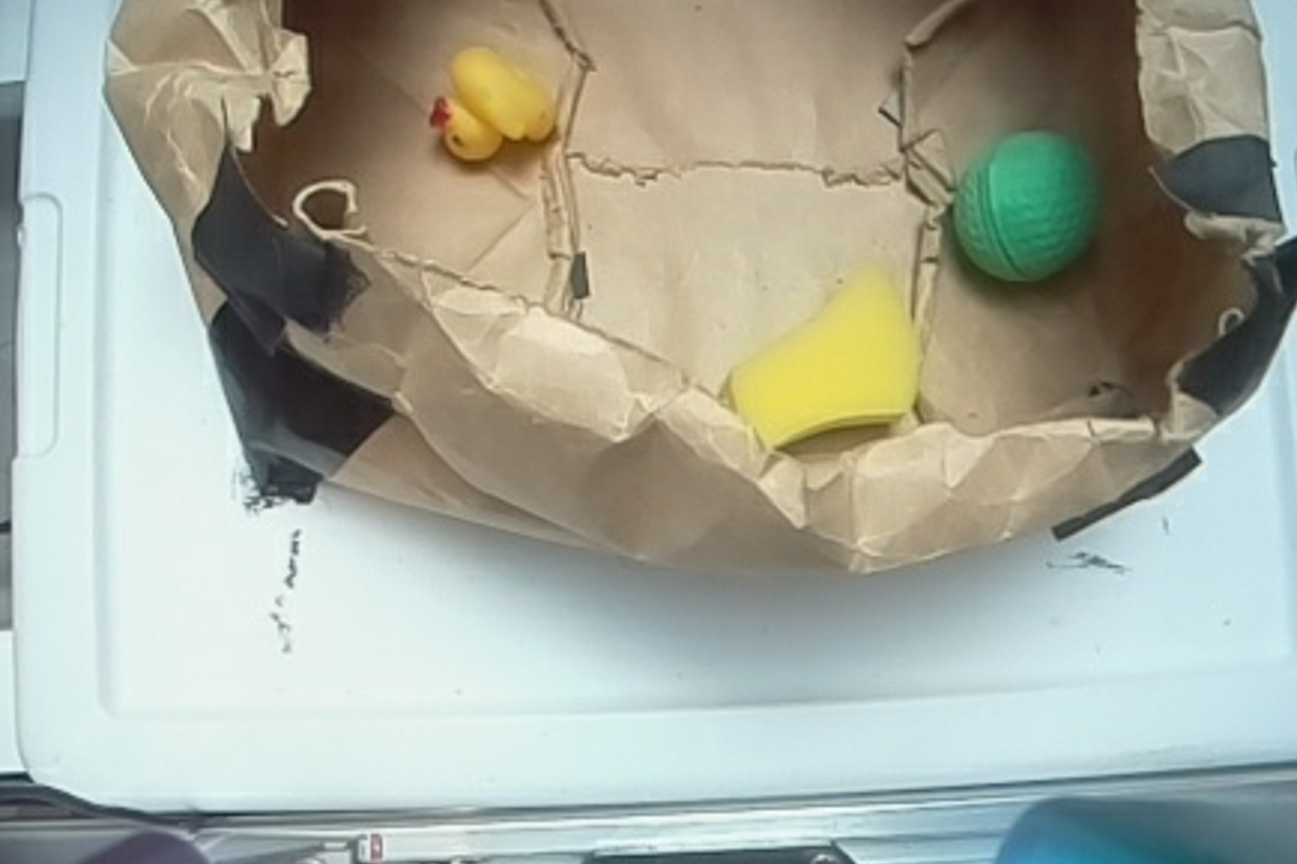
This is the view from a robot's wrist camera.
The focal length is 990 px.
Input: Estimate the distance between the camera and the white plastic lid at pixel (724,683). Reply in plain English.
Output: Along the camera's viewing axis, the white plastic lid at pixel (724,683) is 11.3 in out.
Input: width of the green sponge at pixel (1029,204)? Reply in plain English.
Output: A grasp on the green sponge at pixel (1029,204) requires a jaw opening of about 1.5 in.
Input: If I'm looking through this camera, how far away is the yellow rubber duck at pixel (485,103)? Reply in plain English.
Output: In this image, the depth of the yellow rubber duck at pixel (485,103) is roughly 11.3 in.
